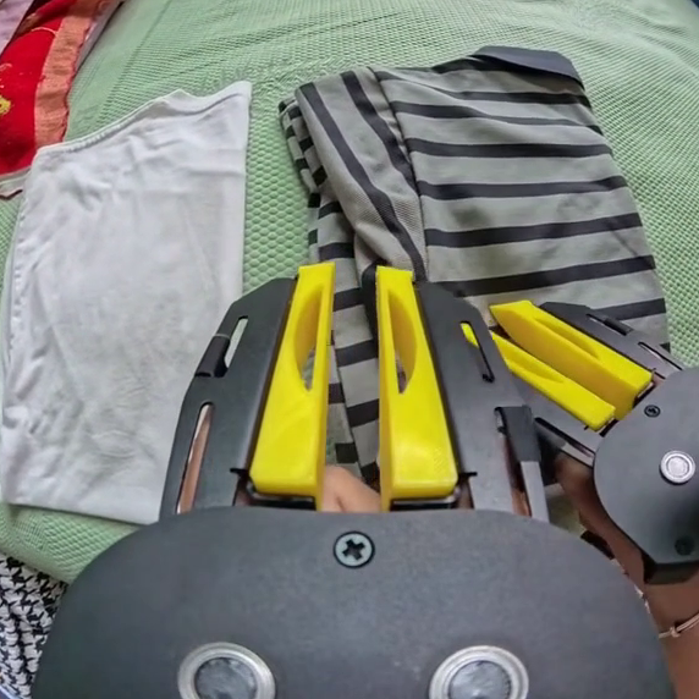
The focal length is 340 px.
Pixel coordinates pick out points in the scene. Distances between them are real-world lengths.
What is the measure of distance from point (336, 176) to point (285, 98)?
0.487 feet

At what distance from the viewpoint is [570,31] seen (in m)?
0.308

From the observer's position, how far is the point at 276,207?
0.273 m

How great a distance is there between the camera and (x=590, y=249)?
24.4 cm

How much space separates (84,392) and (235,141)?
0.273 meters

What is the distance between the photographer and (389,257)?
23.9 cm

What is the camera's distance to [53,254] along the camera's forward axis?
0.273m

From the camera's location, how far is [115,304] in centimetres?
26.3

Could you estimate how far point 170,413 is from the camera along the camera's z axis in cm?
25.6

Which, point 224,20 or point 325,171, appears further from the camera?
point 224,20

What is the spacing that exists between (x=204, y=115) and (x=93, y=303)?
0.730 ft

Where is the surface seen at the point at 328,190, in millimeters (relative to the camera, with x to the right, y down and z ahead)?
(-19, -131, 263)

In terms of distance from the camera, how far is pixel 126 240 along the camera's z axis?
27.1cm

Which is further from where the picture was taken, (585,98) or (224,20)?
(224,20)

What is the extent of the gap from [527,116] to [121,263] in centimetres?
41.6

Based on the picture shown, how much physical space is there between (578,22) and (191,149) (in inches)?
25.27

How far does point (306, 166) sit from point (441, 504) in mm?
285

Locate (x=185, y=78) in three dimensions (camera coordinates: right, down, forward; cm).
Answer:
(-21.6, -33.1, 31.6)

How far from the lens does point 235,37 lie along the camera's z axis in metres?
0.323

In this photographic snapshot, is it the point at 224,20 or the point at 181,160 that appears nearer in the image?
the point at 181,160

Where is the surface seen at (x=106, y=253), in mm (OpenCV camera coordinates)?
(-233, -82, 271)
